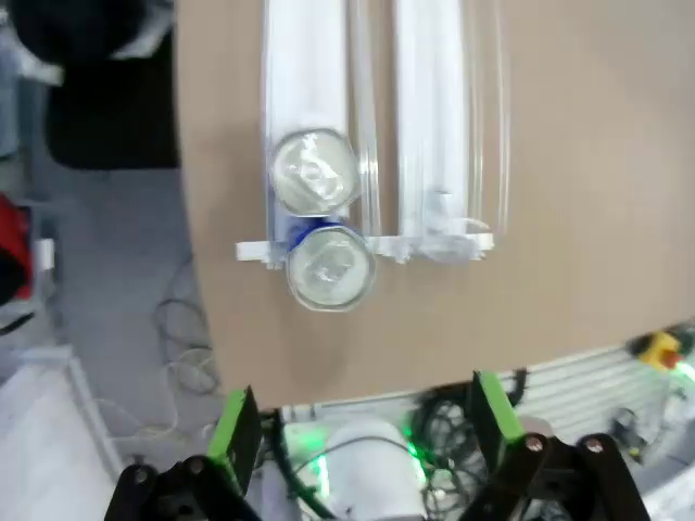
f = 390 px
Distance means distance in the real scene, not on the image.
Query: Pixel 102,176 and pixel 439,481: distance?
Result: 130.0 centimeters
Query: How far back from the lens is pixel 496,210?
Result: 38.1 centimeters
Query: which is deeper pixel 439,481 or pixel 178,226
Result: pixel 178,226
